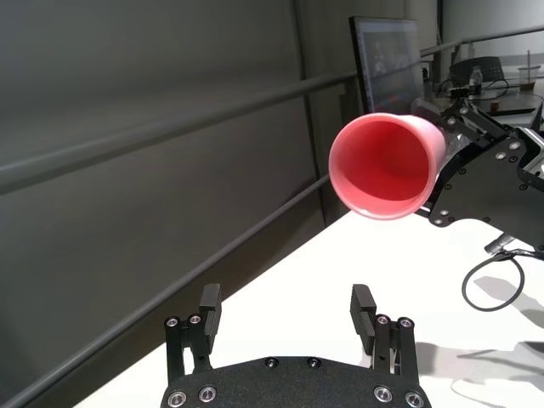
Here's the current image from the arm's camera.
Could you figure out which of pixel 182,47 and pixel 178,125 is farther away?
pixel 182,47
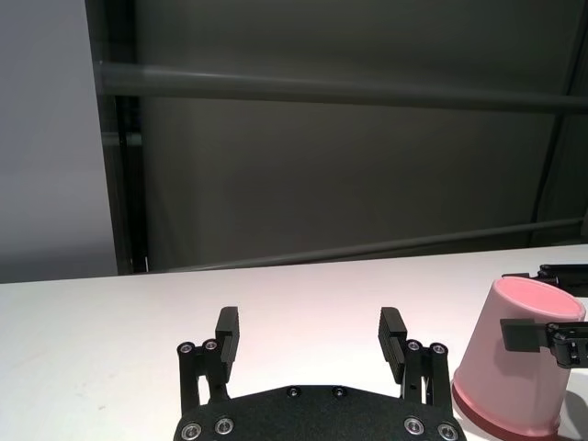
Could you figure out which of pixel 359,179 and pixel 324,420 is farther away?
pixel 359,179
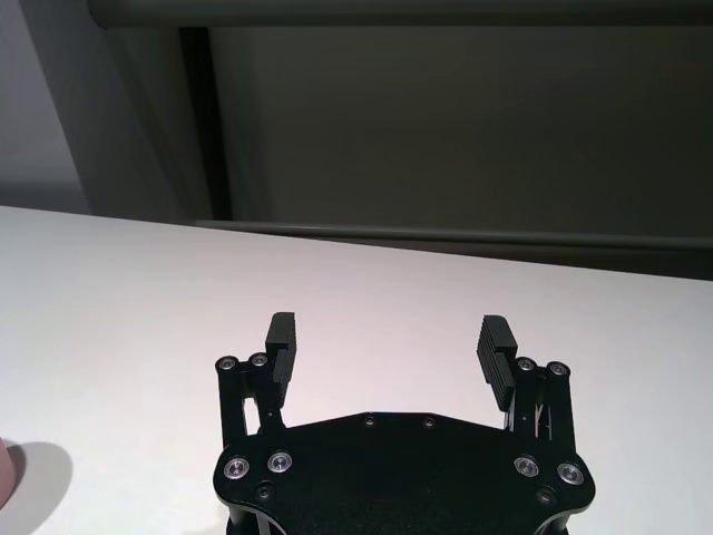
Could you figure out which of pixel 167,344 and pixel 681,180 is farther away?
pixel 681,180
